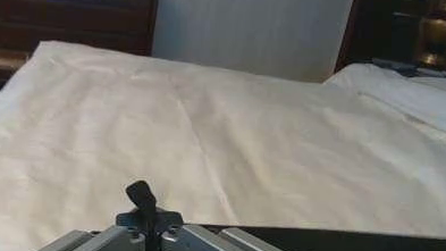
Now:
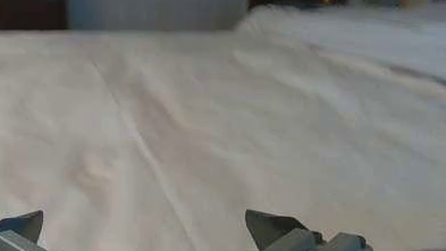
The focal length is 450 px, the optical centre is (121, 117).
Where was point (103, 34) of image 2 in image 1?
[191, 67]
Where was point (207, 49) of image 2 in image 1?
[295, 101]
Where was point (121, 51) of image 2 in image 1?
[208, 89]
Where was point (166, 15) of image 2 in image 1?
[251, 50]
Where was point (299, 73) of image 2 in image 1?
[395, 149]
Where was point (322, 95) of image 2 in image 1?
[420, 181]
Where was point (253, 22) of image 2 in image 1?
[348, 79]
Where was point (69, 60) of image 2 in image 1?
[157, 91]
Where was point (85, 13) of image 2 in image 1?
[171, 35]
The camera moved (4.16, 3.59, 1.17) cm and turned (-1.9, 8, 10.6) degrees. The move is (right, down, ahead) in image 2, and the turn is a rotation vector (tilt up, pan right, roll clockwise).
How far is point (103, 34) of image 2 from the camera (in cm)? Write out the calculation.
In image 1: (191, 67)
Lens distortion: small
With the camera's turn undone = (191, 67) rotated by (1.9, -8, -10.6) degrees = (116, 46)
Disparity in x = 116 − 103 = 13 px
Pixels from centre = 116 − 121 = -5 px
Depth = (focal length × move right − pixels from centre × move ahead) / disparity = (450 × 4.16 − (-5) × 1.17) / 13 = (1872 − (-5.85)) / 13 = 1877.85 / 13 = 144.4 cm
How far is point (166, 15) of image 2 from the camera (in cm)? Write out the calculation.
In image 1: (251, 50)
Lens distortion: small
With the camera's turn undone = (251, 50) rotated by (1.9, -8, -10.6) degrees = (171, 20)
Disparity in x = 171 − 166 = 5 px, too small to triangulate
Depth ≈ 358.5 cm
